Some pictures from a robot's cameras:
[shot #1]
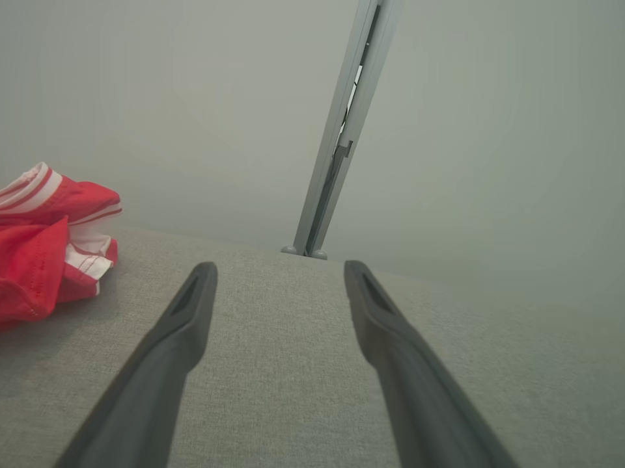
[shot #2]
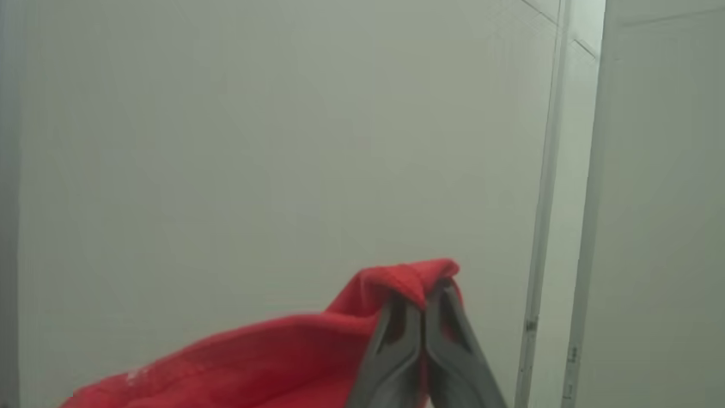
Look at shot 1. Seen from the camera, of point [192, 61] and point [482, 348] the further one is point [192, 61].
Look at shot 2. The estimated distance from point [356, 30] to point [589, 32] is 0.733 m.
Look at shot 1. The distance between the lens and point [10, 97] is 0.567 m.
